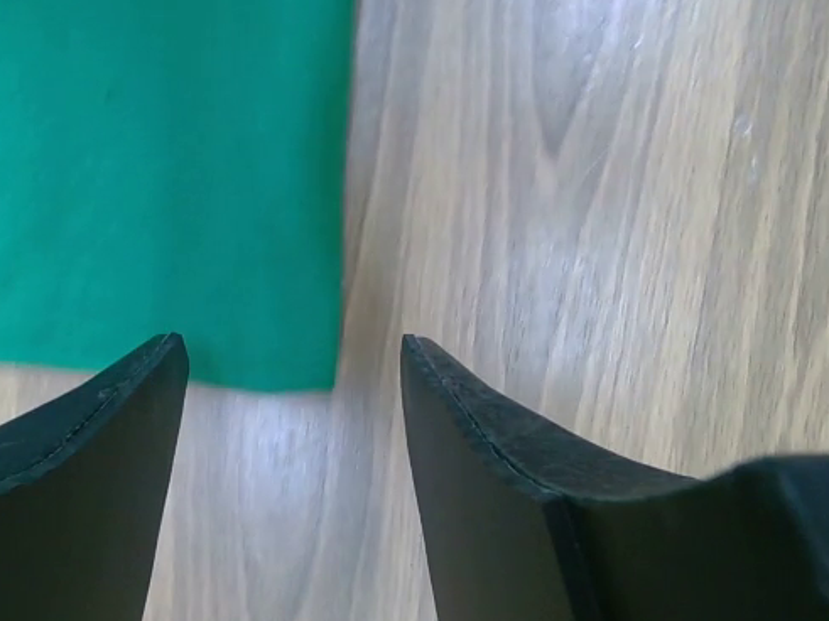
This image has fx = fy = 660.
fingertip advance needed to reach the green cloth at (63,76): 0.07 metres
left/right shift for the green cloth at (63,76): Left by 0.06 metres
